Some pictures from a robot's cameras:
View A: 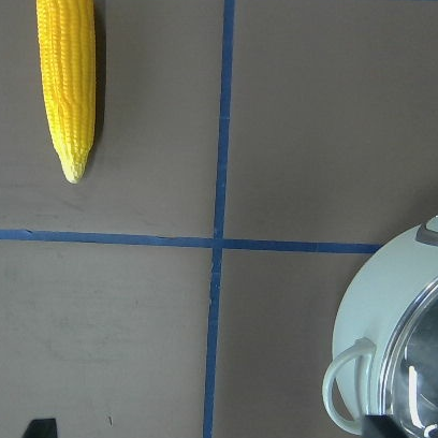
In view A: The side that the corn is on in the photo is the left.
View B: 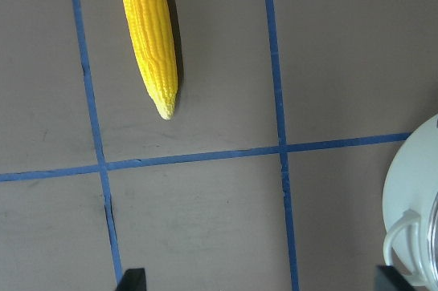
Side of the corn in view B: left.
